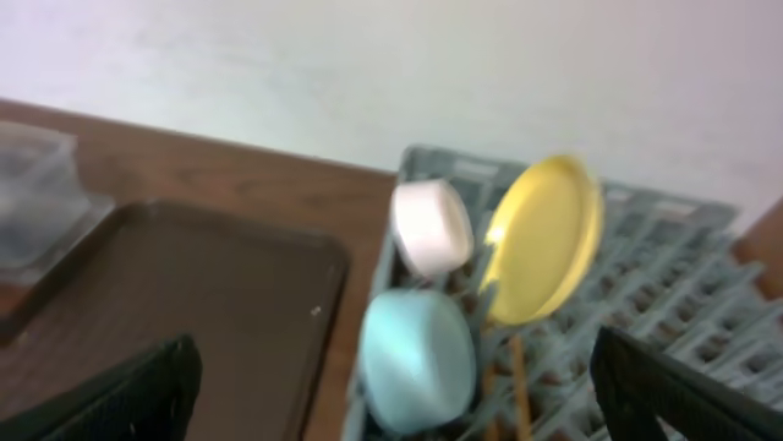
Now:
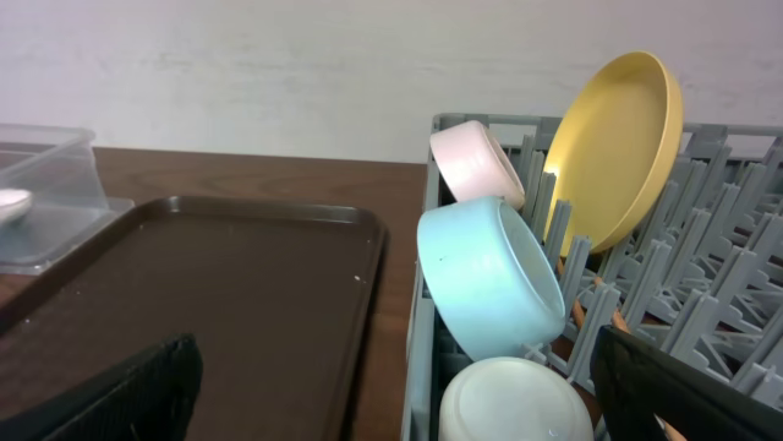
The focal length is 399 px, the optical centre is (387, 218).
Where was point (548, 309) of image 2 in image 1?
[454, 402]
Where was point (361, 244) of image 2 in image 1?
[325, 270]
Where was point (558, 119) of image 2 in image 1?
[518, 166]
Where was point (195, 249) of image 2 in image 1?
[173, 262]
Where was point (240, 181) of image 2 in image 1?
[217, 179]
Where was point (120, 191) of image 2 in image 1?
[98, 182]
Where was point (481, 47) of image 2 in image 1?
[460, 80]
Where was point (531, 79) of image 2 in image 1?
[503, 115]
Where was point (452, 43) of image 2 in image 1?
[433, 72]
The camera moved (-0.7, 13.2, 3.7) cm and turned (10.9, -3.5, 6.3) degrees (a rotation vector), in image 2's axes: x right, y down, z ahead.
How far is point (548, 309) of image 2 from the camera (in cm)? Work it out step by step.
In image 1: (454, 402)
Lens distortion: small
Without the rotation = (454, 402) rotated by (-10.9, 3.5, -6.3) degrees = (516, 496)
Shift in y = 496 - 309 = 187 px
Pixels from centre = 496 - 218 = 278 px
Depth = (focal length * move down - pixels from centre * move ahead) / shift = (399 * 13.2 - 278 * 3.7) / 187 = (5266.8 - 1028.6) / 187 = 4238.2 / 187 = 22.7 cm
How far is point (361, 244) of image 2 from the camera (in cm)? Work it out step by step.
In image 1: (325, 270)
Lens distortion: small
Without the rotation = (325, 270) rotated by (-10.9, 3.5, -6.3) degrees = (358, 355)
Shift in y = 355 - 244 = 111 px
Pixels from centre = 355 - 218 = 137 px
Depth = (focal length * move down - pixels from centre * move ahead) / shift = (399 * 13.2 - 137 * 3.7) / 111 = (5266.8 - 506.9) / 111 = 4759.9 / 111 = 42.9 cm
